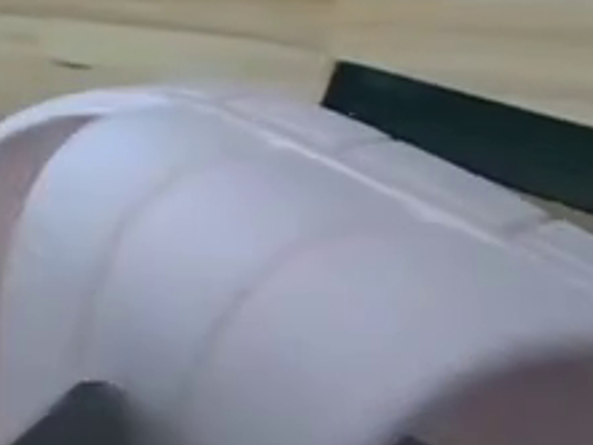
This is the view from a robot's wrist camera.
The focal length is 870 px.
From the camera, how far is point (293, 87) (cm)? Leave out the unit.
36.0
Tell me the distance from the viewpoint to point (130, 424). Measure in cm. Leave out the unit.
11.6
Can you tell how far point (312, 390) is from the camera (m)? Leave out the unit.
0.099
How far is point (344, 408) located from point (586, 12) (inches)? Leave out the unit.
9.8
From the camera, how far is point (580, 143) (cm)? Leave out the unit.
30.5
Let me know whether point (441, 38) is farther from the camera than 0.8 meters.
no
